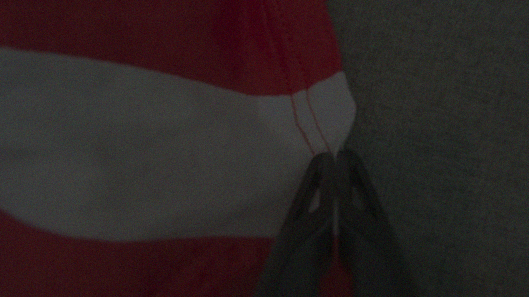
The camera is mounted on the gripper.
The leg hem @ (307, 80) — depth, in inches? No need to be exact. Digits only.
4
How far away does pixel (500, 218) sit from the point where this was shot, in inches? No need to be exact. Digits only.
4
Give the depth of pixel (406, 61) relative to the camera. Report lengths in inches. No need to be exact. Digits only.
4
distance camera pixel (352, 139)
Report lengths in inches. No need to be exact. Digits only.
4
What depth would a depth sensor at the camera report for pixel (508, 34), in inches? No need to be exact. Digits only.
4
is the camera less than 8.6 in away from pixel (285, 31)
Yes
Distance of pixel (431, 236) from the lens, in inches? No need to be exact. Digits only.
4
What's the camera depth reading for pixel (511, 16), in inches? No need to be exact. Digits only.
4
